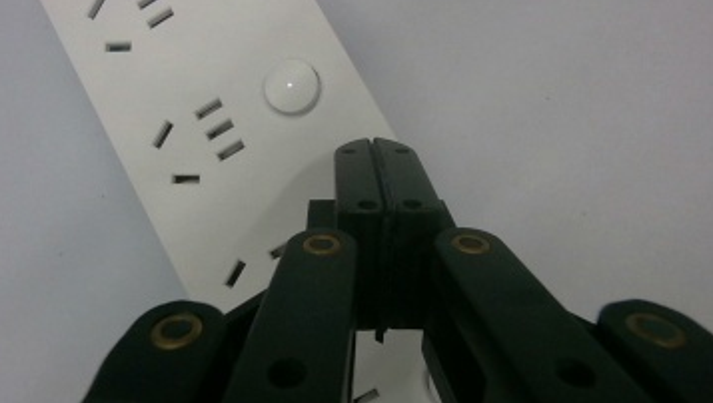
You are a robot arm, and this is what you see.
> Is a power strip in the frame? Return a boolean.
true
> What's the distance from my viewpoint to pixel (396,226), in centimeters?
approximately 7.9 cm
> What's the camera depth reading for pixel (420,276), in centimeters?
approximately 8.1 cm
